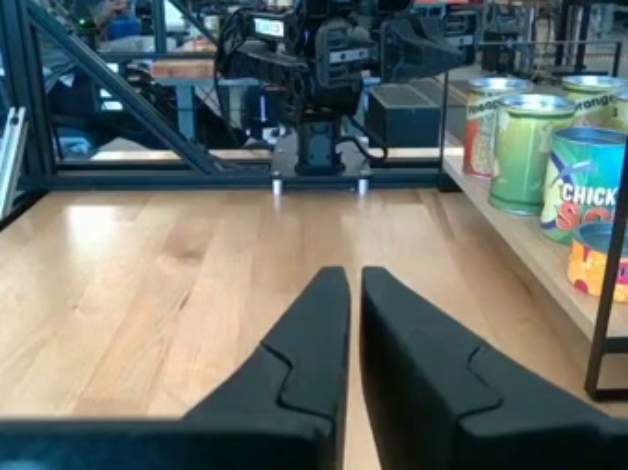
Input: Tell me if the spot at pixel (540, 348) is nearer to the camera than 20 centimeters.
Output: Nope
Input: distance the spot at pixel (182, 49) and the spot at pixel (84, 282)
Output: 186.6 centimeters
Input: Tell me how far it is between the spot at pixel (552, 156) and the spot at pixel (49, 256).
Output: 47.0 centimeters
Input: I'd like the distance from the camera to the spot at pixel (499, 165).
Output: 55.8 centimeters
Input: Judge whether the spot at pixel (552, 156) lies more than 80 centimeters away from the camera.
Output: Nope
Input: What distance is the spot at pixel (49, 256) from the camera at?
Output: 58.2 centimeters
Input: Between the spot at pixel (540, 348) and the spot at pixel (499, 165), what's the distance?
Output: 18.9 centimeters
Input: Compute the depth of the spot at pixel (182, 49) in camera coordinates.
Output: 221.6 centimeters
